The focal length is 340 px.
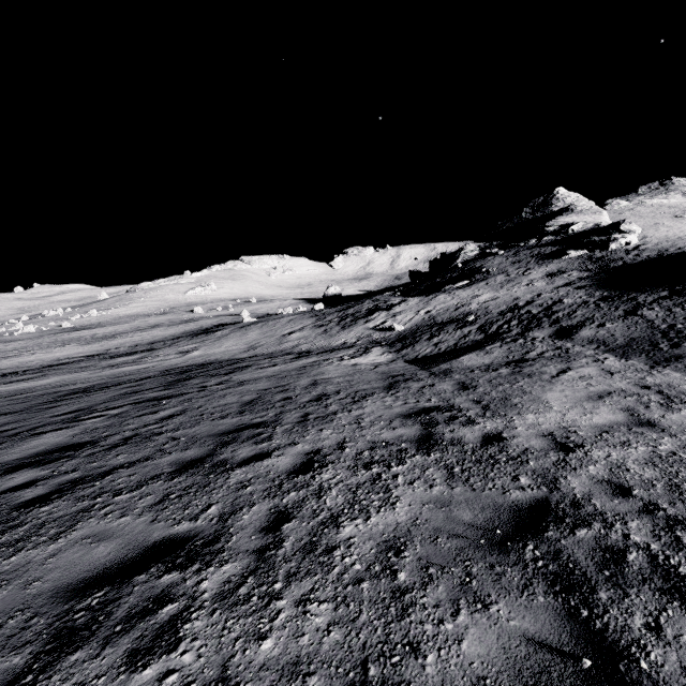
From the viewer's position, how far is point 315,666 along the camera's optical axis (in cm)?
237

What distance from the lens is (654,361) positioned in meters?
10.4

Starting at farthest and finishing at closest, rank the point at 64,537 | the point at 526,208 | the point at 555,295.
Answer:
the point at 526,208, the point at 555,295, the point at 64,537

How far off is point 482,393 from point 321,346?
1466 cm

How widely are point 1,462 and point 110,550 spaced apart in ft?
18.8

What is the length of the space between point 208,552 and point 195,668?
1269mm

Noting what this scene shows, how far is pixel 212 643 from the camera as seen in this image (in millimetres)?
2615

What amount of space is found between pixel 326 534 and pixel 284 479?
1467 millimetres

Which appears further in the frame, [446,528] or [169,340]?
[169,340]

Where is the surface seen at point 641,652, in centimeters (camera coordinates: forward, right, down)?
(225, 196, 203)

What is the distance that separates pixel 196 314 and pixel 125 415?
66673 millimetres

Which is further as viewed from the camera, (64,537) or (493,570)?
(64,537)

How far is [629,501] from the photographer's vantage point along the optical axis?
3885 mm

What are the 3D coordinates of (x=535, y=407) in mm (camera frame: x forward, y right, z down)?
(7398, 4150, 1399)

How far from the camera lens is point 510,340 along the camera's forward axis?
15.1 m

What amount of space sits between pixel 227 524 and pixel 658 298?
65.9ft

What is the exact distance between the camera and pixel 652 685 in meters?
2.06

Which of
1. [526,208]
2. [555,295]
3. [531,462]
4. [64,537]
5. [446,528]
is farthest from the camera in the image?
[526,208]

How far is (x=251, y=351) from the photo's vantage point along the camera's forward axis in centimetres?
2412

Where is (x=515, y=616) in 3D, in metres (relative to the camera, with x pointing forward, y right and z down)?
(2.59, 1.30, 2.07)

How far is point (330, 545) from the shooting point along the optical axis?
3592 millimetres

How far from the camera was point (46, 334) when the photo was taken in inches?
2188

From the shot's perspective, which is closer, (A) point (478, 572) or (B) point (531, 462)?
(A) point (478, 572)
